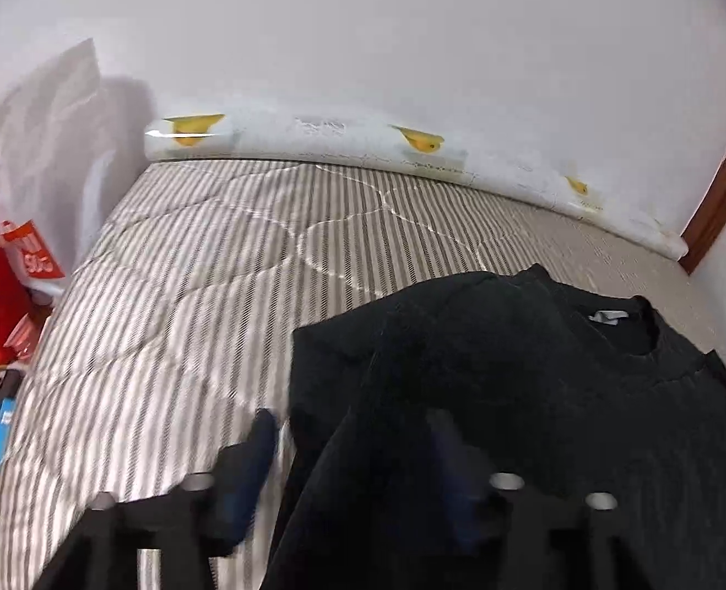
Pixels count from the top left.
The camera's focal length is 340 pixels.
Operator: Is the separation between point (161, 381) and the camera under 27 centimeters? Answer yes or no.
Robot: Yes
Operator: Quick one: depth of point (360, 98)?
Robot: Approximately 34.2 centimeters.
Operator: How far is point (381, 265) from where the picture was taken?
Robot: Approximately 24.7 centimeters.
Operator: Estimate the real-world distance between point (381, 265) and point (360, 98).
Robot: ~22.7 centimeters
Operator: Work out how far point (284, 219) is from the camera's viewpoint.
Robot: Around 26.4 centimeters.
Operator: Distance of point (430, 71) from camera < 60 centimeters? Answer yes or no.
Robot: Yes
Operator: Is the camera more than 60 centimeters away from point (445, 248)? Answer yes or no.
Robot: No
